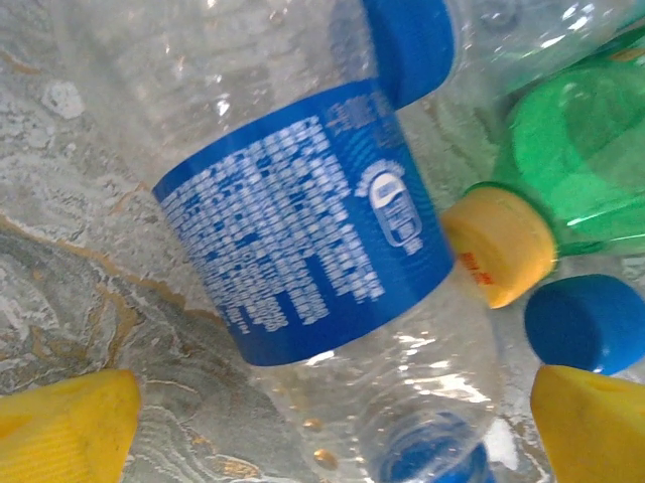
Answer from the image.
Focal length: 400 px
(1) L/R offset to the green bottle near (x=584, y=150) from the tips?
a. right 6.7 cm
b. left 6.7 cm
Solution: a
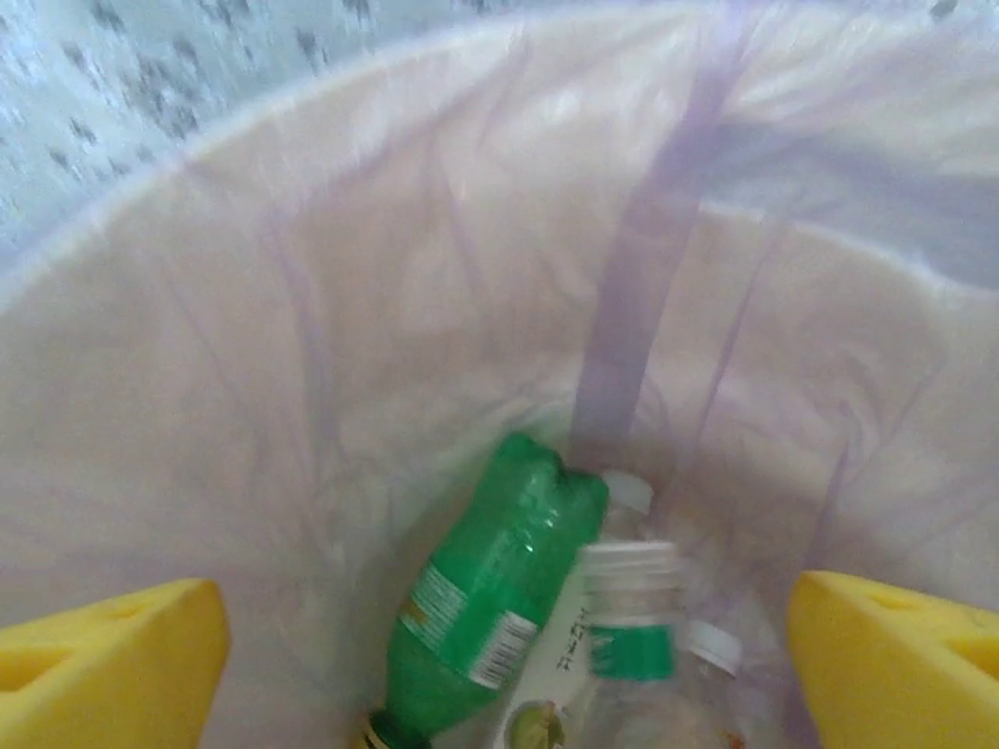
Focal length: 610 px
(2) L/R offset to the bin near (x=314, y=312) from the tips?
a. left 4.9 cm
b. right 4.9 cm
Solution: a
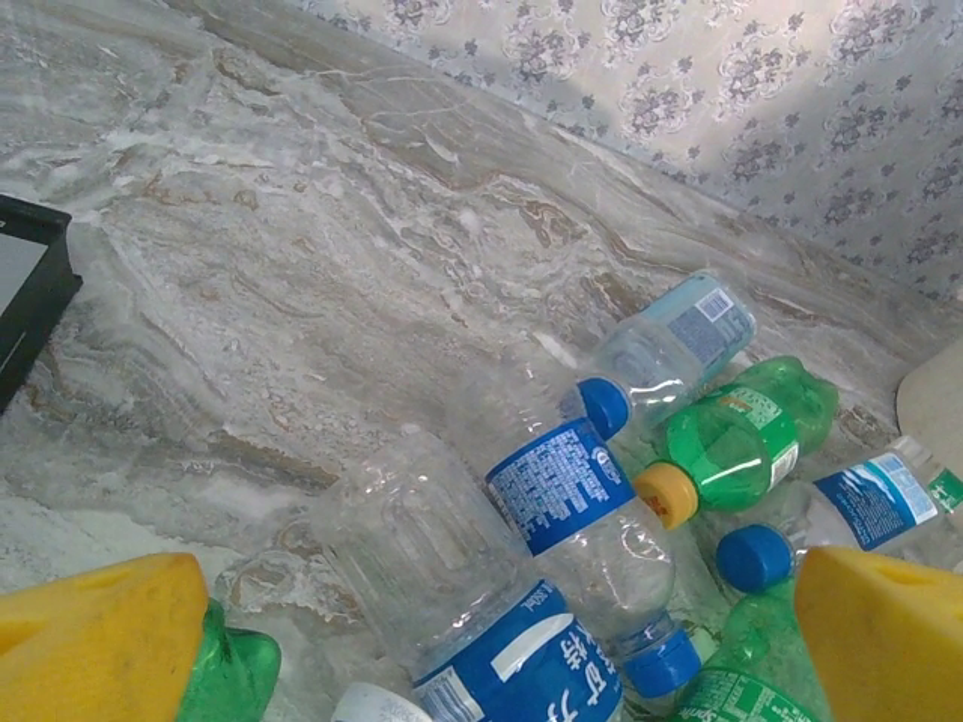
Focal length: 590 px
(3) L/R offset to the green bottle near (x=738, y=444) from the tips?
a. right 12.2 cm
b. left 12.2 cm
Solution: a
